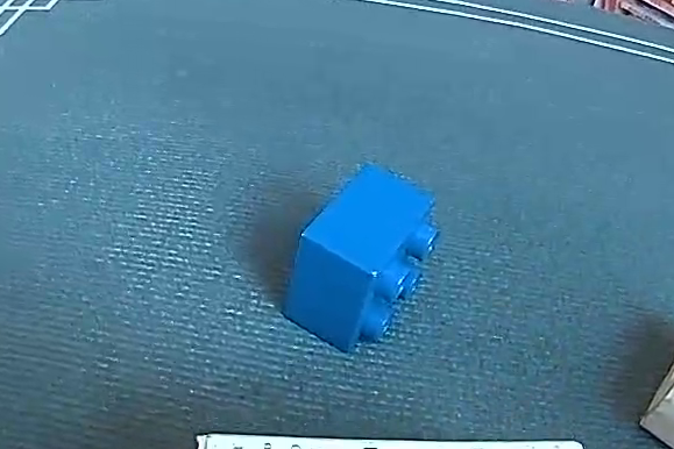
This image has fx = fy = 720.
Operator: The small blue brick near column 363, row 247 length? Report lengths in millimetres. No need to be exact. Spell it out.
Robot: forty-three millimetres
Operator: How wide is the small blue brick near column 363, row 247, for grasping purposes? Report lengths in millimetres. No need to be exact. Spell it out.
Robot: twenty-seven millimetres
